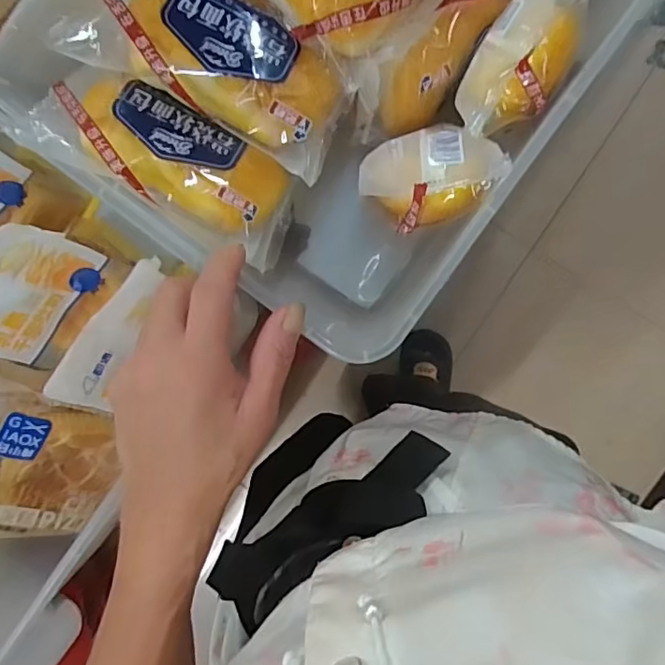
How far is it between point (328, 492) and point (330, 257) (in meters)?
0.186

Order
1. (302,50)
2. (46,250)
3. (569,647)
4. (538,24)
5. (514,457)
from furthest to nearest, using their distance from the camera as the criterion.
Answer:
(514,457)
(46,250)
(302,50)
(538,24)
(569,647)

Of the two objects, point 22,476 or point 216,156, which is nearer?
point 216,156

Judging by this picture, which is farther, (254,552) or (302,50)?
(254,552)

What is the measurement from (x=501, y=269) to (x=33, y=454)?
101.2 centimetres

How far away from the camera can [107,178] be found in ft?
1.038

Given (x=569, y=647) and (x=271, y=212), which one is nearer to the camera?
(x=569, y=647)

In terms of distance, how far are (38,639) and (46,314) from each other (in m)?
0.281

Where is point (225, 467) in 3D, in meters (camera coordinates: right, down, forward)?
(-0.055, 0.068, 0.288)

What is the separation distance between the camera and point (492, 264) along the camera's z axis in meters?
1.199

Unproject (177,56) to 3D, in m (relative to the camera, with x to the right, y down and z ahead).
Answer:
(-0.084, -0.150, 0.294)

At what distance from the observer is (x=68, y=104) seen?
31.0 cm

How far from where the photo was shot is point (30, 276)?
13.91 inches

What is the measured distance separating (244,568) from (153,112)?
11.15 inches

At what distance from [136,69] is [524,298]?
3.439 feet

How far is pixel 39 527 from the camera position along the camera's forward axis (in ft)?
1.404

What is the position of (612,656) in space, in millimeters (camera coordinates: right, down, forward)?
(87, 100, 181)

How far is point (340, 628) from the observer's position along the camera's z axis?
223 mm

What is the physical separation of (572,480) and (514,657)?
227mm

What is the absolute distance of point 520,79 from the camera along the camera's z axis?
289 mm

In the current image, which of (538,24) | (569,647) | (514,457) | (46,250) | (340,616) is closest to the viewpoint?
(569,647)

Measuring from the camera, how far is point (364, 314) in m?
0.451

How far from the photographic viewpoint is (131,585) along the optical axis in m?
0.296
